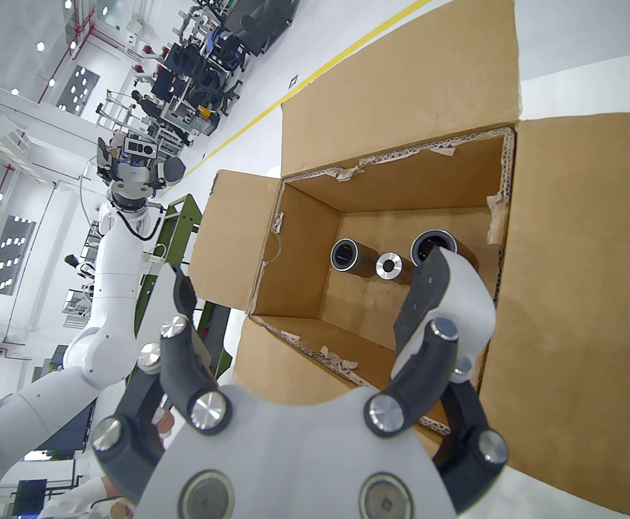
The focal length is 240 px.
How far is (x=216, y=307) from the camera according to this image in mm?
1215

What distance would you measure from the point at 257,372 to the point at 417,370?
0.297m

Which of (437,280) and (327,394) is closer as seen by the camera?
(437,280)

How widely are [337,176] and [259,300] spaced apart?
0.220 metres

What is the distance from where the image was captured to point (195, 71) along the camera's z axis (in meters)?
3.599

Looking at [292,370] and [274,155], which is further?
[274,155]

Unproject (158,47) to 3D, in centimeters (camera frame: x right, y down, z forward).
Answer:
(-318.2, -440.2, 473.7)

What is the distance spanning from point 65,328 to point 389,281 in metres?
6.613

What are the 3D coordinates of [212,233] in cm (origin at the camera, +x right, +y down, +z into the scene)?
(-15.6, -2.8, 39.2)

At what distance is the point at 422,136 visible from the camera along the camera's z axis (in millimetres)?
209

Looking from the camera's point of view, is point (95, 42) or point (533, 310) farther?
point (95, 42)

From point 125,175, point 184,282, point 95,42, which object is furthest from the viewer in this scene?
point 95,42

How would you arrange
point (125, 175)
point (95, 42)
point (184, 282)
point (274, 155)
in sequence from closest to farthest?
point (184, 282) → point (125, 175) → point (274, 155) → point (95, 42)

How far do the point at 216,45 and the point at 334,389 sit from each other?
5.083 meters

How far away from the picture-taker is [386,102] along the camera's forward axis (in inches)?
9.30

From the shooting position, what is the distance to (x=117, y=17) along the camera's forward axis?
4502 millimetres

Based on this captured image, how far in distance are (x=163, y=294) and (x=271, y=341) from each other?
9.14 inches

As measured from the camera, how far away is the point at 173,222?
964mm

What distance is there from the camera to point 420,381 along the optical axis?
6.1 centimetres

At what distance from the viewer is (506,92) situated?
0.160m

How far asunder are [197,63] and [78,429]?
6.201m

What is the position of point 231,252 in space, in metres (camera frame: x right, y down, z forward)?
(-0.123, 0.004, 0.385)

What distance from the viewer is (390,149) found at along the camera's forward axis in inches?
9.36
